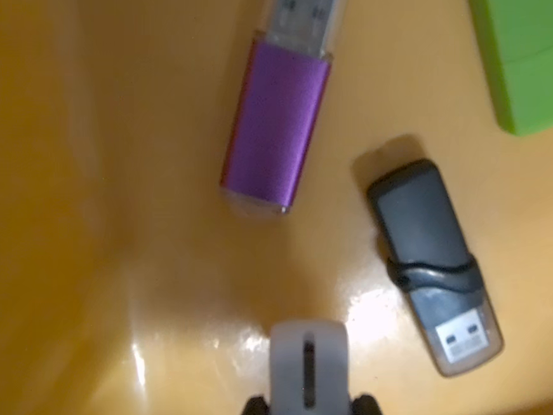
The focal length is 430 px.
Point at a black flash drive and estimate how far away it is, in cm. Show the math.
Pixel: (432, 265)
Endpoints: (396, 285), (471, 253)
Size in pixels = sqrt((471 - 396)^2 + (285 - 253)^2) = 82 px
Actual size: about 2.0 cm
Distance from the camera = focal length * actual size / size in pixels = 430 * 2.0 / 82 = 10.5 cm
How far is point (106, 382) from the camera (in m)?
0.11
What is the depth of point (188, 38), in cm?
9.0
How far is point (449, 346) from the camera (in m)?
0.12
